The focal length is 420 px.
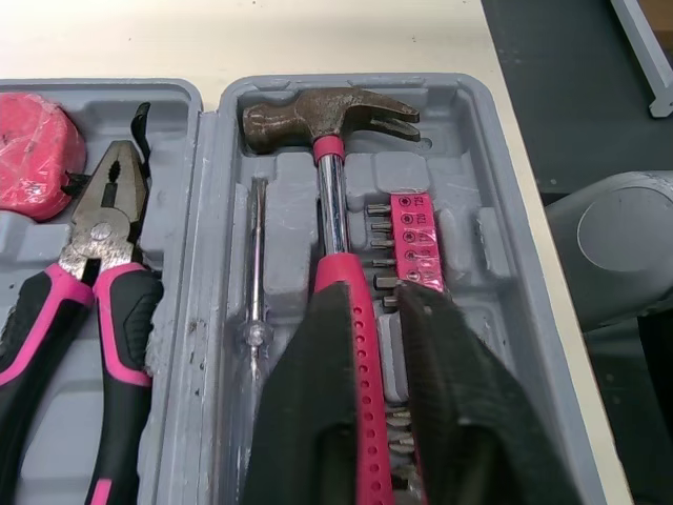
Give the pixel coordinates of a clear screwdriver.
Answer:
[255,264]

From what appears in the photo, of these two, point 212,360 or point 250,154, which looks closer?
point 212,360

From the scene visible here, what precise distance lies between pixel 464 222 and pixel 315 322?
0.108 m

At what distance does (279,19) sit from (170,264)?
0.553 ft

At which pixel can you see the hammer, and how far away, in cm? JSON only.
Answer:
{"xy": [327, 178], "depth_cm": 16.5}

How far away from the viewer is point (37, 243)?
0.157 meters

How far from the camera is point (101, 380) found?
0.136m

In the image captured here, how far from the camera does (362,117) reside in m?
0.174

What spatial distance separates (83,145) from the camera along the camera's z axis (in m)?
0.180

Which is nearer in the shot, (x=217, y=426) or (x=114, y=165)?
(x=217, y=426)

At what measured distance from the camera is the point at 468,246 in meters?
0.159

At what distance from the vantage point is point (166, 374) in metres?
0.129

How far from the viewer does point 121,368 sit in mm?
130

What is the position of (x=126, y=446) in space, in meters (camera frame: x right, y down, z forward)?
(-0.063, 0.057, 0.122)

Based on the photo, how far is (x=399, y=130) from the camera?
171mm

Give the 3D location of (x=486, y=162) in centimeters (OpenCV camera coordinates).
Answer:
(6.3, -3.9, 17.3)

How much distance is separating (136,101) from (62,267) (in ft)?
0.270

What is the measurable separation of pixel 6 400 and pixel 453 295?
0.502ft

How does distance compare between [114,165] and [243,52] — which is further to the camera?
[243,52]
